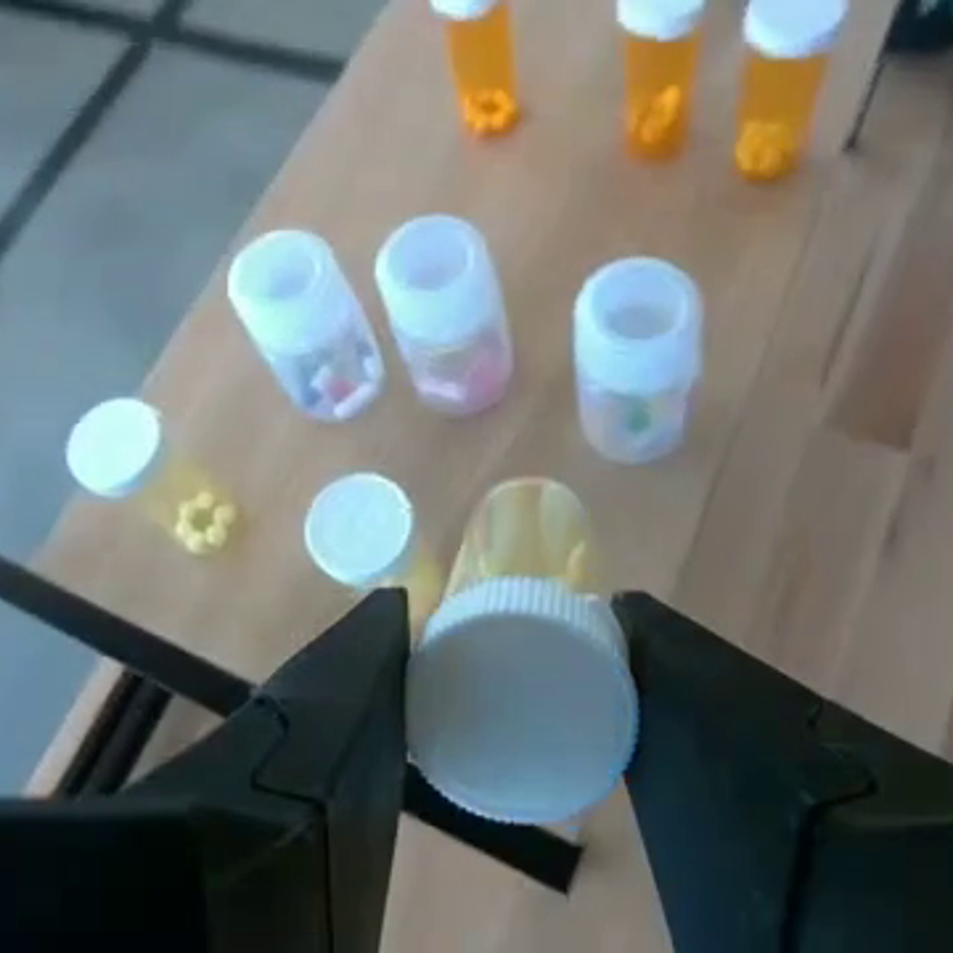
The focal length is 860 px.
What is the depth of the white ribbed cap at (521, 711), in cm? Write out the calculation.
True span ≈ 2.6 cm
Endpoints: (521, 578), (521, 821)
Span in the image = 821 - 578 = 243 px
Distance = focal length · true span / span in the image = 860 · 2.6 / 243 = 9.2 cm
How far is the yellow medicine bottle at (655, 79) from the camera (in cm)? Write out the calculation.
True span ≈ 2.1 cm
Endpoints: (626, 79), (692, 79)
Span in the image = 692 - 626 = 66 px
Distance = focal length · true span / span in the image = 860 · 2.1 / 66 = 27.4 cm
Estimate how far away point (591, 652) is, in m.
0.09
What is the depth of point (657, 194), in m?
0.30
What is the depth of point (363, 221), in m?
0.32
